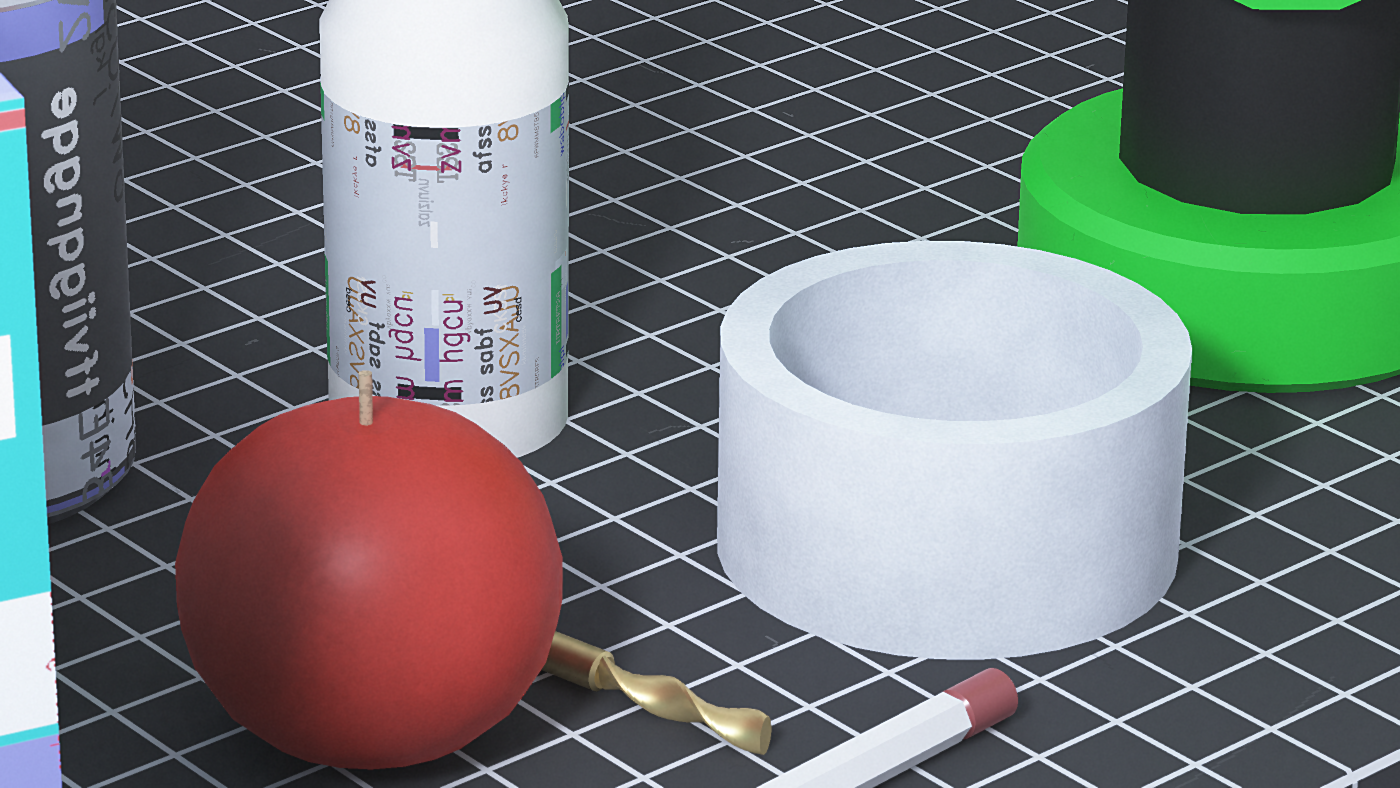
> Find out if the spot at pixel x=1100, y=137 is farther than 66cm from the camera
Yes
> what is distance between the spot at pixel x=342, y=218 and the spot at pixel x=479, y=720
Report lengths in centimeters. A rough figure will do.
16cm
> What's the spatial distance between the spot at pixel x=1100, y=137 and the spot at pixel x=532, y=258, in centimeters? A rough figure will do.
16cm
